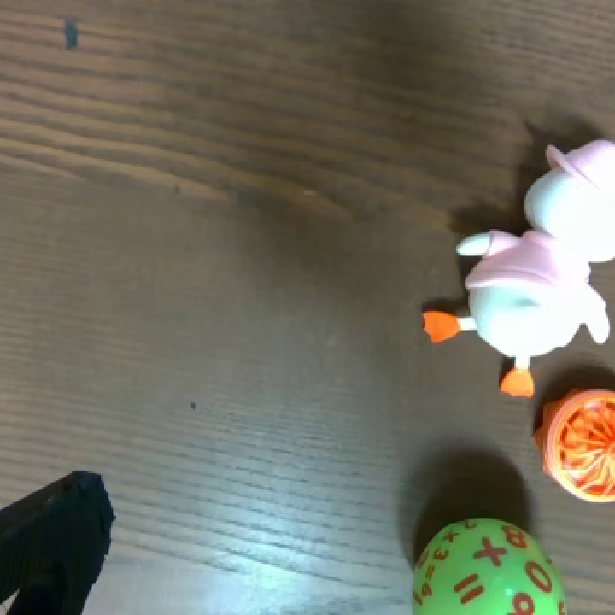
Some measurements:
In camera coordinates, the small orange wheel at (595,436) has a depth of 0.26 m.
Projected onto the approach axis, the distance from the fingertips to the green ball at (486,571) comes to 0.08 m.
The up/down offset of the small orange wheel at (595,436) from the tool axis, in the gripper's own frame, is 0.09 m down.
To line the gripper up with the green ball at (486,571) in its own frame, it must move 0.12 m down.
